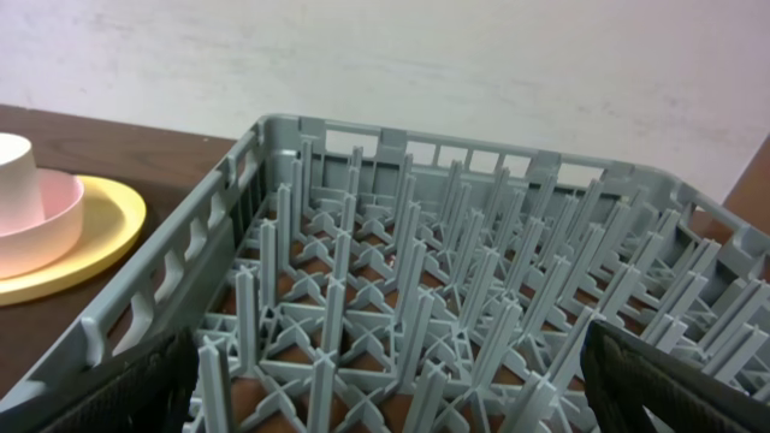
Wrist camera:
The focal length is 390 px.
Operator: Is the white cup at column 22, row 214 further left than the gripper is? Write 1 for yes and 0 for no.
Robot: 1
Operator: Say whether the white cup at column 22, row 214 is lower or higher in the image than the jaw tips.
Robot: In the image, the white cup at column 22, row 214 appears higher than the jaw tips.
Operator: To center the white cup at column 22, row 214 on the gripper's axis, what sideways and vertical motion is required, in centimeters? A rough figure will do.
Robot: Shift 28 centimeters left and 5 centimeters down.
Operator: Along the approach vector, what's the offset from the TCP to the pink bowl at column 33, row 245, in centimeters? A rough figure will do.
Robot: 18 centimeters forward.
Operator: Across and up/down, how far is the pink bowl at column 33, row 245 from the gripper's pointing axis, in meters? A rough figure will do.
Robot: Move 0.27 meters left and 0.07 meters down.
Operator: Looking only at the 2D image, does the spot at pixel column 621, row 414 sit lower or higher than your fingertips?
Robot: The spot at pixel column 621, row 414 is lower in the 2D image.
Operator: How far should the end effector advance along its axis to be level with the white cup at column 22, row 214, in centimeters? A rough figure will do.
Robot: I'd say 20 centimeters.
